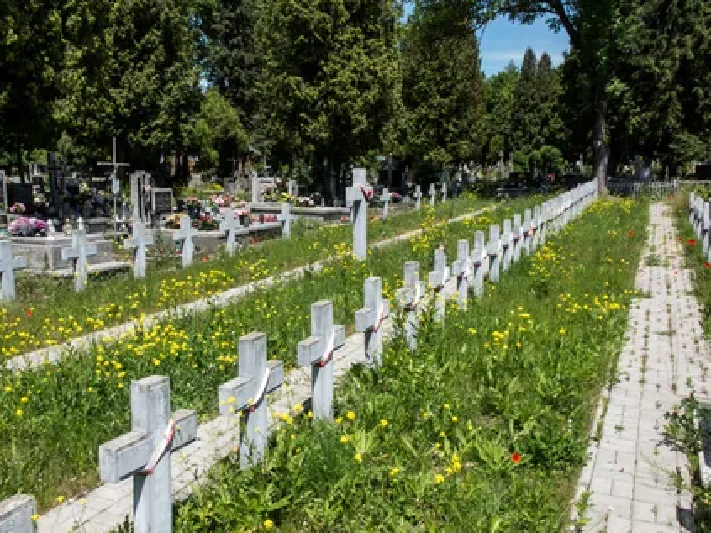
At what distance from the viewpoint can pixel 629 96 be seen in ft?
111

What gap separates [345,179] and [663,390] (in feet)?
93.0

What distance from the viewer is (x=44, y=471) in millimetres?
4483

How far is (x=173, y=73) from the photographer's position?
30.6 m

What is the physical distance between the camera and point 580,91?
33594mm

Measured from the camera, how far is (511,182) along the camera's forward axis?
50.5m

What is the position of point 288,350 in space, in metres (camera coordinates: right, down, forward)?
(-0.67, 0.83, 7.18)

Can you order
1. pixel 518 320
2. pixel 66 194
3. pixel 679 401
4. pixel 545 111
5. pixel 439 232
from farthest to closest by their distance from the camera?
pixel 545 111
pixel 66 194
pixel 439 232
pixel 518 320
pixel 679 401

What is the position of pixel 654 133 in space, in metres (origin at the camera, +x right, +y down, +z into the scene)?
(13.70, -6.08, 34.38)

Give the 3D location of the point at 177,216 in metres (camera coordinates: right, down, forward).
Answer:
(-5.05, -1.43, 20.53)

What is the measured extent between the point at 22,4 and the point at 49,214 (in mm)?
6151

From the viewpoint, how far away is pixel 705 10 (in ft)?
110

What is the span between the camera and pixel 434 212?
2382cm

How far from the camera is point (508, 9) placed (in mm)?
31936

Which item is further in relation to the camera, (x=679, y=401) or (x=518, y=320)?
(x=518, y=320)

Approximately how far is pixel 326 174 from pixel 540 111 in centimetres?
3693

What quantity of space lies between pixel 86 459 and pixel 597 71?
3096cm

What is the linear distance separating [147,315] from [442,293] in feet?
12.6

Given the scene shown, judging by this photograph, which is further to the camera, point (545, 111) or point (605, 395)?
point (545, 111)

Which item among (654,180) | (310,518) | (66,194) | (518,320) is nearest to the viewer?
(310,518)

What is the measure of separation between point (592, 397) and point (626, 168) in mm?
56318

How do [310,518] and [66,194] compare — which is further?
[66,194]

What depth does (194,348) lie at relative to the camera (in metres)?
6.81
